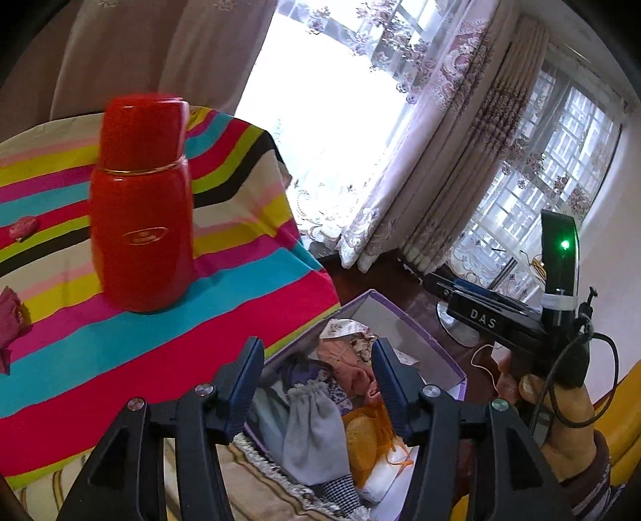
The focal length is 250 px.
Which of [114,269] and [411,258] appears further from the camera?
[411,258]

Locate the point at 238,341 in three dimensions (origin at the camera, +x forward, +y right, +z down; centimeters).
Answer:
(27.1, -8.9, 7.5)

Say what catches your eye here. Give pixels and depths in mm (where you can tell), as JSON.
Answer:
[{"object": "red flask", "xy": [140, 217], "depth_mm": 171}, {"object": "purple-rimmed box", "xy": [421, 333], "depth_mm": 385}, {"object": "grey drawstring pouch", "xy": [313, 433], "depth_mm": 248}, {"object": "small magenta rag", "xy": [12, 321]}, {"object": "striped cloth", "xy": [168, 333], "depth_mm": 241}]

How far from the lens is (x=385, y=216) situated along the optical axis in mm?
1179

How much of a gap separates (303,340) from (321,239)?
1164 millimetres

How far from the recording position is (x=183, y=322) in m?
0.26

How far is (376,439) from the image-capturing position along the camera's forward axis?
0.921 feet

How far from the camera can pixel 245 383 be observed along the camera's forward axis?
0.283 ft

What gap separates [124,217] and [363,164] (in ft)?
3.85

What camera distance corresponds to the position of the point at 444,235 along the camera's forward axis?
4.967ft

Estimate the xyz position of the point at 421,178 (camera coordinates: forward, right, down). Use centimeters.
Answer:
(104.2, 50.8, -46.8)

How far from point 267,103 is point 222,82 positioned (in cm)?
19.7

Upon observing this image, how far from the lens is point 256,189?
0.42 metres

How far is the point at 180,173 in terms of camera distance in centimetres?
19.1

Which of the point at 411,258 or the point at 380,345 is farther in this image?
the point at 411,258

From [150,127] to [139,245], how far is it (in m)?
0.10

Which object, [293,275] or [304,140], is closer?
[293,275]

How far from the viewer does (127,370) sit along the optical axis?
0.19 metres
